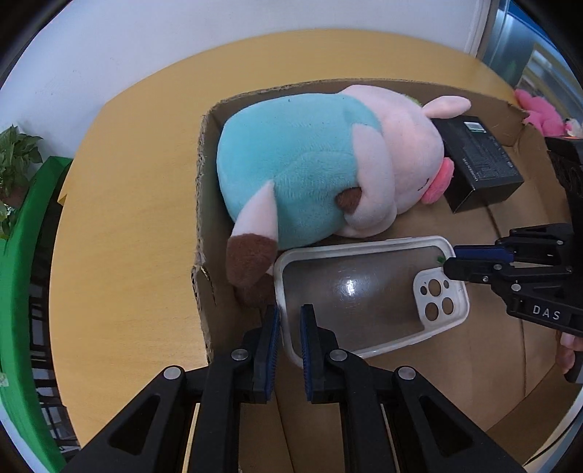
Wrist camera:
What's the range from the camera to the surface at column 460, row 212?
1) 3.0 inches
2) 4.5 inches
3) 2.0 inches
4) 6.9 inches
4) 6.9 inches
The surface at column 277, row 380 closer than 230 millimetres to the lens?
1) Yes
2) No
1) Yes
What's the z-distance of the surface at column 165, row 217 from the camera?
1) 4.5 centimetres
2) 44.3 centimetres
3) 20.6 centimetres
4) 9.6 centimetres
3) 20.6 centimetres
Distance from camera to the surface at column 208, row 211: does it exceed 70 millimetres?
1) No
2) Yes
2) Yes
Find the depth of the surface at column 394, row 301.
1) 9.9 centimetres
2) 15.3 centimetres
2) 15.3 centimetres
